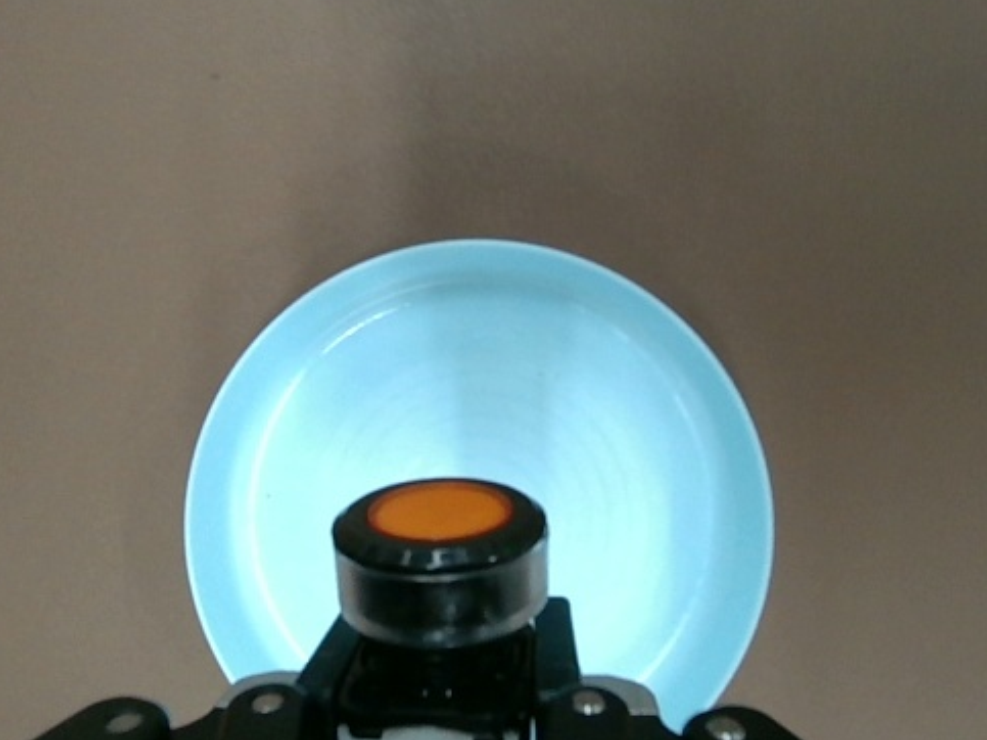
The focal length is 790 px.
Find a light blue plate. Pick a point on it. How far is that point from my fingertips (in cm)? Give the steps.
Where the fingertips would meet: pixel (453, 667), depth ≈ 16.4 cm
Light blue plate: pixel (503, 360), depth ≈ 25.9 cm
Forward = object depth - fingertip depth = 25.9 - 16.4 = 9.5 cm
Right of the fingertips ≈ 1.1 cm
Down from the fingertips ≈ -6.5 cm
Straight-line distance = √(forward² + right² + down²) = √(9.5² + 1.1² + (-6.5)²) = 11.6 cm
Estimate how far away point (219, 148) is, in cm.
26.0
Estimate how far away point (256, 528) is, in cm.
26.0
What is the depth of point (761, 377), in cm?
26.6
